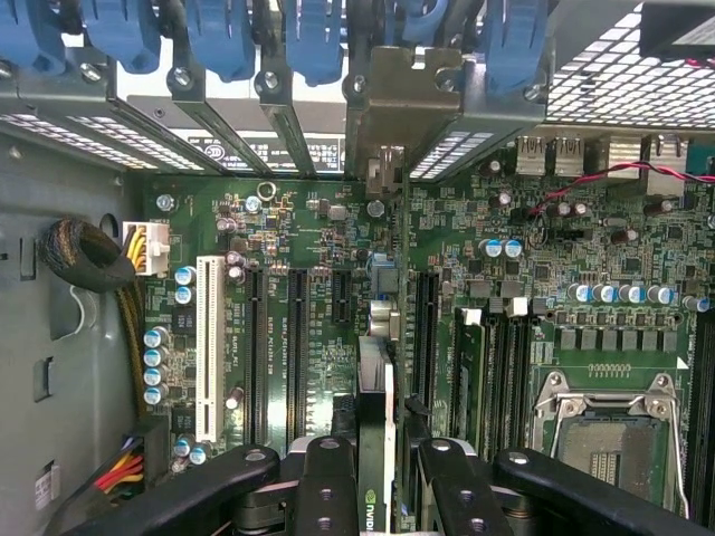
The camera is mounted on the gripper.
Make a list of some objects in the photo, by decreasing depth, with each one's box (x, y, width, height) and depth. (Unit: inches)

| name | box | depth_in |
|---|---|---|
| black RAM slot | [412, 272, 27, 139] | 8.5 |
| green motherboard | [145, 169, 570, 340] | 8.4 |
| black RAM slot | [244, 269, 23, 175] | 8.4 |
| blue and silver capacitor | [478, 239, 25, 19] | 8.4 |
| black RAM slot | [332, 269, 20, 55] | 8.3 |
| black RAM slot | [286, 269, 23, 178] | 8.3 |
| blue and silver capacitor | [143, 365, 25, 21] | 8.1 |
| blue and silver capacitor | [143, 326, 27, 22] | 8.1 |
| blue and silver capacitor | [143, 383, 26, 22] | 8.1 |
| blue and silver capacitor | [143, 346, 25, 21] | 8.1 |
| blue and silver capacitor | [174, 266, 23, 20] | 8.1 |
| white PCI slot | [196, 256, 30, 186] | 7.9 |
| white power connector | [122, 221, 48, 56] | 7.6 |
| blue plastic clip | [398, 0, 51, 46] | 3.6 |
| blue plastic clip | [285, 0, 59, 86] | 3.6 |
| blue plastic clip | [483, 0, 64, 96] | 3.5 |
| blue plastic clip | [82, 0, 79, 74] | 3.5 |
| blue plastic clip | [187, 0, 69, 83] | 3.4 |

